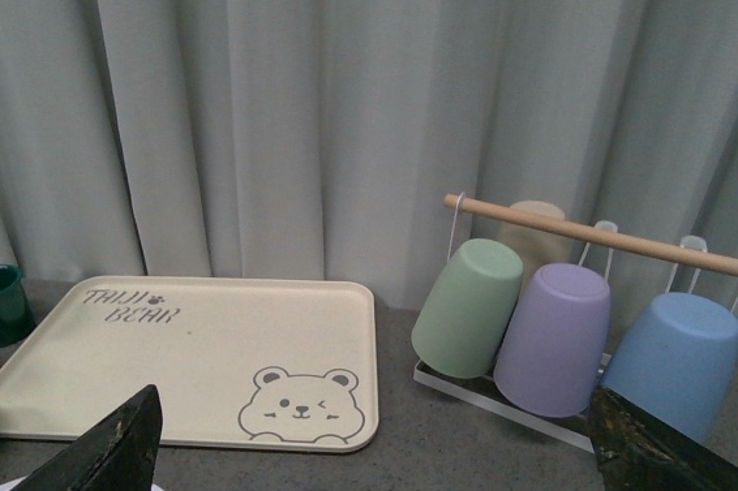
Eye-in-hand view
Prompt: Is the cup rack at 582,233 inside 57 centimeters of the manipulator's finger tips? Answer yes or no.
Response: yes

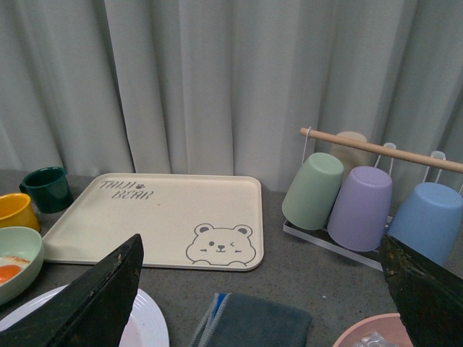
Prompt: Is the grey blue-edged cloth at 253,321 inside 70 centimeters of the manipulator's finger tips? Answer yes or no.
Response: yes

